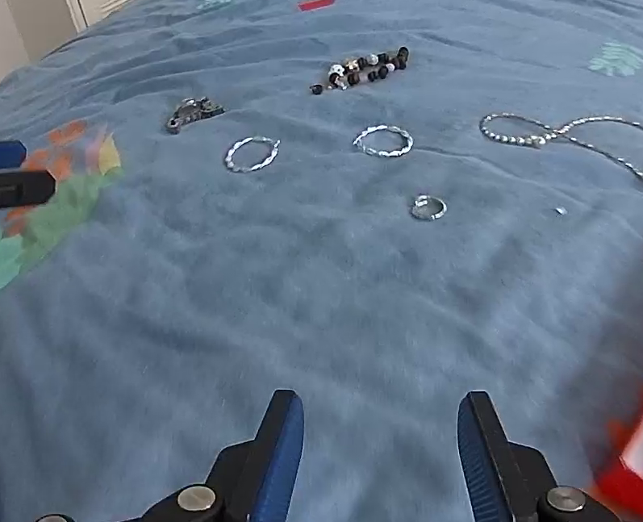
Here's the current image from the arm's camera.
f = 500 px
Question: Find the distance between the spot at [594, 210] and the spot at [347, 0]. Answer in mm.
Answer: They're about 420 mm apart.

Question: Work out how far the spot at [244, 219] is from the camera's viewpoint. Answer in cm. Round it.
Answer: 33 cm.

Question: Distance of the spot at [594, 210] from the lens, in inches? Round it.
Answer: Looks like 11 in.

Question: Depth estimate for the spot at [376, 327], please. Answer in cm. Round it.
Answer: The depth is 25 cm.

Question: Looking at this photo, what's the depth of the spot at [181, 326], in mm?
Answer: 280 mm or so.

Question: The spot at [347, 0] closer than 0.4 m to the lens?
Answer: No.

